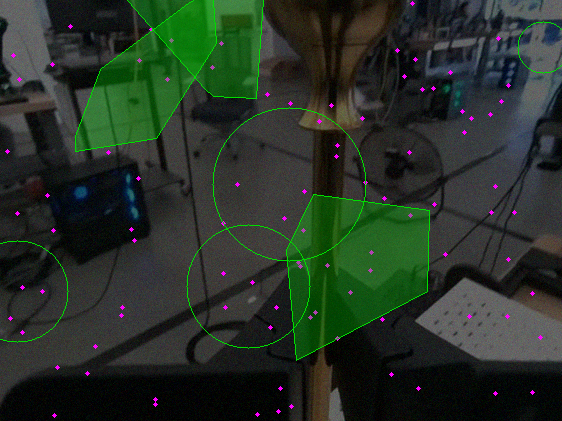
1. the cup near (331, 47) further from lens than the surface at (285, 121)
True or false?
False.
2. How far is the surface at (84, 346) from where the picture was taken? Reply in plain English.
Along the camera's viewing axis, the surface at (84, 346) is 156 centimeters out.
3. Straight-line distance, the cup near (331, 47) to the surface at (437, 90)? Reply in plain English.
The segment joining the cup near (331, 47) and the surface at (437, 90) has a length of 470 centimeters.
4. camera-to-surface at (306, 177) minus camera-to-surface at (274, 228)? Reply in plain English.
The additional distance from the camera to the surface at (306, 177), beyond the surface at (274, 228), is 70 centimeters.
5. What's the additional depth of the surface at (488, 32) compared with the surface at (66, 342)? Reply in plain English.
Compared with the surface at (66, 342), the surface at (488, 32) is farther from the lens by 305 centimeters.
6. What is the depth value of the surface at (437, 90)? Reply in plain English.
The scene depth at the surface at (437, 90) is 425 centimeters.
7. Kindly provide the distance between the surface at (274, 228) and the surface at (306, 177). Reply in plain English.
The surface at (274, 228) and the surface at (306, 177) are 84 centimeters apart.
